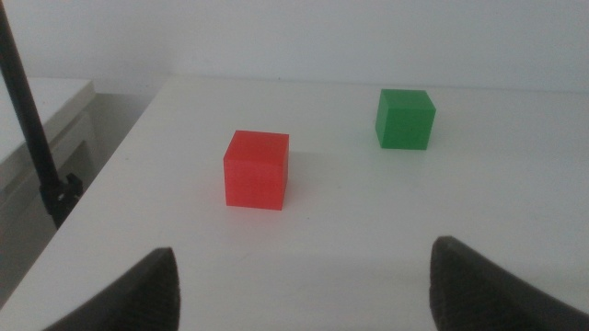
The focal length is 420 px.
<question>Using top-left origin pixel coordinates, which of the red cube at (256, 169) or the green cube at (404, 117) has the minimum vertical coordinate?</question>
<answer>the green cube</answer>
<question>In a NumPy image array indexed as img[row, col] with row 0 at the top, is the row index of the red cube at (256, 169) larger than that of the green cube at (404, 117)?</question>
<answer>yes</answer>
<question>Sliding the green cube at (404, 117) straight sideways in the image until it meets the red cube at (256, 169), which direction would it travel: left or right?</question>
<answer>left</answer>
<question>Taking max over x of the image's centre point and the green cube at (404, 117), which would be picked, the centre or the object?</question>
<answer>the object</answer>
